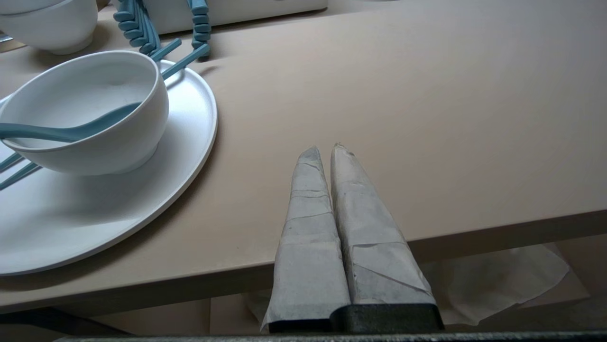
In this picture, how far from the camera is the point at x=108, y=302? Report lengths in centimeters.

19.8

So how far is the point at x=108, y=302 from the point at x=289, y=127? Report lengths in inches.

7.2

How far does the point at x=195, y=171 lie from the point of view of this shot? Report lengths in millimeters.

224

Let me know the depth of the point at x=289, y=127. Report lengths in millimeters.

265

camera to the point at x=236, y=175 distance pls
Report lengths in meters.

0.235

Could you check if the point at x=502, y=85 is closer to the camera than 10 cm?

no

